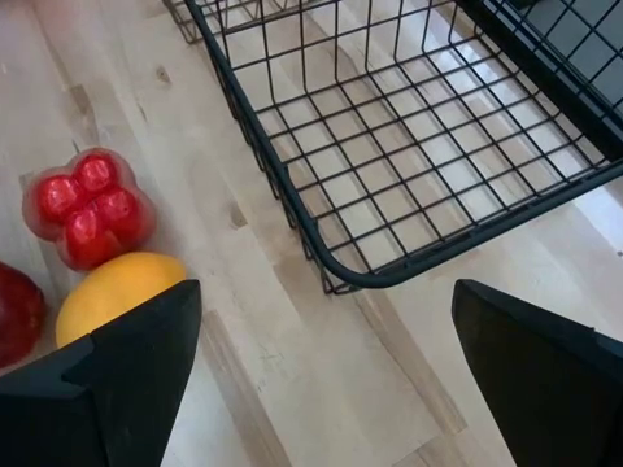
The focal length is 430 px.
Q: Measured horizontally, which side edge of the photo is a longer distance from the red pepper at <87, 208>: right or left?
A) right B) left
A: A) right
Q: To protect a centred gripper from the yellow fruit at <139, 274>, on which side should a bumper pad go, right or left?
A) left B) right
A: A) left
